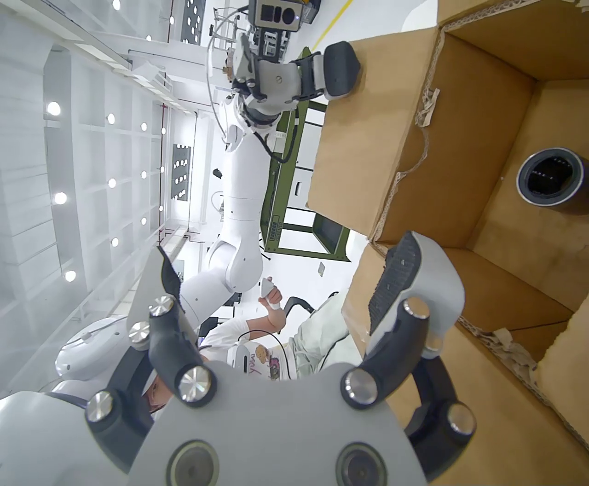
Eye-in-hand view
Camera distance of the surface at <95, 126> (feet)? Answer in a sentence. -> The distance from the camera to the surface at <95, 126> is 13.6 ft.
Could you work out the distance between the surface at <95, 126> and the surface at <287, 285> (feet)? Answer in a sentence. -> In the real scene, the surface at <95, 126> and the surface at <287, 285> are separated by 16.1 ft, point to point.
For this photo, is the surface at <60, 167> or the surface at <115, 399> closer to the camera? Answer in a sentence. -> Between the surface at <60, 167> and the surface at <115, 399>, the one more in the foreground is the surface at <115, 399>.
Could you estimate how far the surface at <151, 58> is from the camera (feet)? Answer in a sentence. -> In this image, the depth of the surface at <151, 58> is roughly 14.4 ft.
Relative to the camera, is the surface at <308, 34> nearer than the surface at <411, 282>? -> No.
